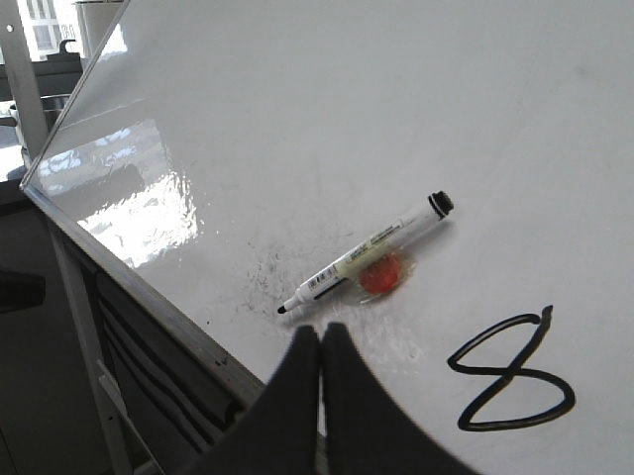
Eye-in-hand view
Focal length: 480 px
### Find the real distance, not the image one, between point (520, 282) and point (540, 126). Give it in centimetres.
Estimated: 9.2 cm.

### Using depth, how far is point (438, 453) from point (118, 115) (centimetres)?
My estimate is 70.7 cm.

### Point (438, 453) and point (540, 126): which of them is farther from the lens?
That would be point (540, 126).

